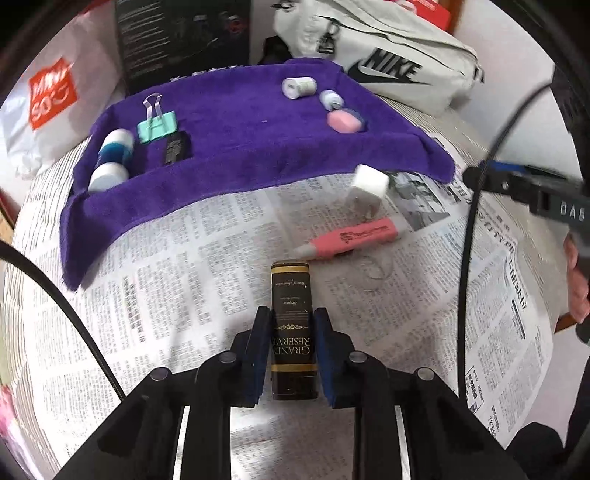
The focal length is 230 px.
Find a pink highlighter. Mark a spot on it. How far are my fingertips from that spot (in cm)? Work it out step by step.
Where the fingertips would meet: pixel (291, 315), depth ≈ 13.1 cm
Pink highlighter: pixel (354, 236), depth ≈ 14.7 cm
Forward = object depth - fingertip depth = 14.7 - 13.1 = 1.6 cm
Right of the fingertips ≈ 4.2 cm
Down from the fingertips ≈ -4.8 cm
Distance = sqrt(forward^2 + right^2 + down^2) = sqrt(1.6^2 + 4.2^2 + (-4.8)^2) = 6.6 cm
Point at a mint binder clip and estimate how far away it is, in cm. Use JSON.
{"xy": [157, 126], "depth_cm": 18.0}
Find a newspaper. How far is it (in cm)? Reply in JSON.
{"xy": [184, 259], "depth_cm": 14.1}
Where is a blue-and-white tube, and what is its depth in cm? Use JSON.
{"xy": [111, 159], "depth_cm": 13.2}
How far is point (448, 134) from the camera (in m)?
0.277
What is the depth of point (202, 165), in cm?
13.3
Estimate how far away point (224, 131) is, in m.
0.196
